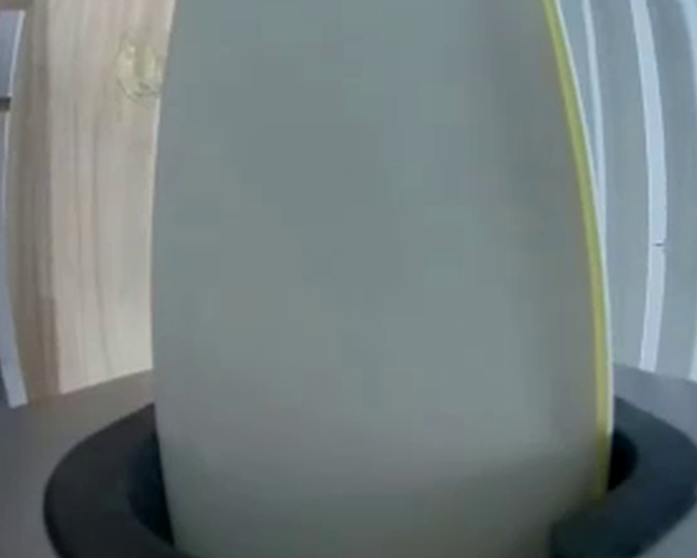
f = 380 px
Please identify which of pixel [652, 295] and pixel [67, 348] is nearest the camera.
pixel [67, 348]

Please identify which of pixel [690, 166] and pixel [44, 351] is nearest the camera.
pixel [44, 351]

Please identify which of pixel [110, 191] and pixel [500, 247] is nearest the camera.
pixel [500, 247]

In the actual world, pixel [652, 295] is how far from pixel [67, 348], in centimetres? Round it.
Roughly 147 cm.

